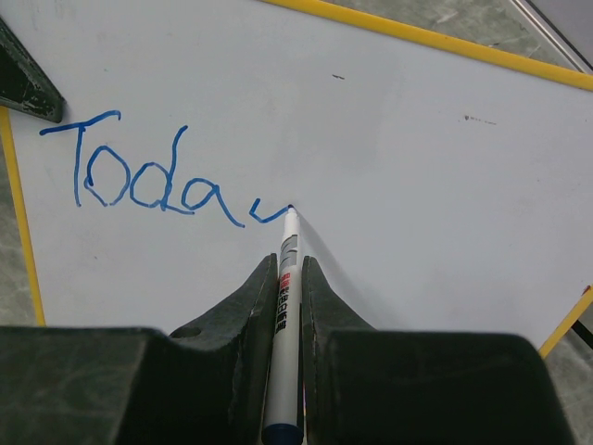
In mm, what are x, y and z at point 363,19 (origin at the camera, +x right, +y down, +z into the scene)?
(25, -85, 151)

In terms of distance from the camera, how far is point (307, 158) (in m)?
0.19

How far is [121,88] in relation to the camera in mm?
183

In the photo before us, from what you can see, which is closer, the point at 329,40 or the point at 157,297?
the point at 329,40

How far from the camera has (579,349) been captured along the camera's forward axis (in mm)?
339

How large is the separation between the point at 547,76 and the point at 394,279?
0.13 metres

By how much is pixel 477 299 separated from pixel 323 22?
174 millimetres

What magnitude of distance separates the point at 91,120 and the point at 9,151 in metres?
0.06

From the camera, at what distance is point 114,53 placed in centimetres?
17.5

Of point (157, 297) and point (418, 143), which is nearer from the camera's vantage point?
point (418, 143)

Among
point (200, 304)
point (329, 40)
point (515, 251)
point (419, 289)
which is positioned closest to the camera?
point (329, 40)

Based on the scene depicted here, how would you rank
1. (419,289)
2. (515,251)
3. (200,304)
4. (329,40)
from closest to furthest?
(329,40) → (515,251) → (419,289) → (200,304)

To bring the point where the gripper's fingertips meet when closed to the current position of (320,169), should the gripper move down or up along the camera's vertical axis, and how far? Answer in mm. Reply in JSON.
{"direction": "up", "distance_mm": 46}

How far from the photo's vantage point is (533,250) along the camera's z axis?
195mm

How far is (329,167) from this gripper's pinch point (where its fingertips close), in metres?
0.06

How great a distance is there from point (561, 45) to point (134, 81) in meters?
0.49

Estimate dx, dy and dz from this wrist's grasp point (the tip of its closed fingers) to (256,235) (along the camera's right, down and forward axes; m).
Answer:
(-0.023, -0.010, 0.067)

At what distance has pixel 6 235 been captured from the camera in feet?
1.08

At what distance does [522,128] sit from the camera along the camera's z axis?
0.540ft

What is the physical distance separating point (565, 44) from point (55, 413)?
22.66 inches

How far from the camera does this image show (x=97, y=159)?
8.08 inches

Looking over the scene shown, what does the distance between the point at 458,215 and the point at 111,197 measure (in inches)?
7.80

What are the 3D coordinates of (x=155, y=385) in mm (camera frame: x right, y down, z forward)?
(-16, 17, 38)

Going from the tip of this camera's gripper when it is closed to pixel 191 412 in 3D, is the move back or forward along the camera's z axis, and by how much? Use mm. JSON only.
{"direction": "back", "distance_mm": 100}

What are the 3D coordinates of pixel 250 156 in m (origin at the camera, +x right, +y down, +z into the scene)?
(-0.028, -0.034, 0.193)

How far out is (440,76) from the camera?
0.16 metres

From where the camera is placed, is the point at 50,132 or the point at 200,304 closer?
the point at 50,132
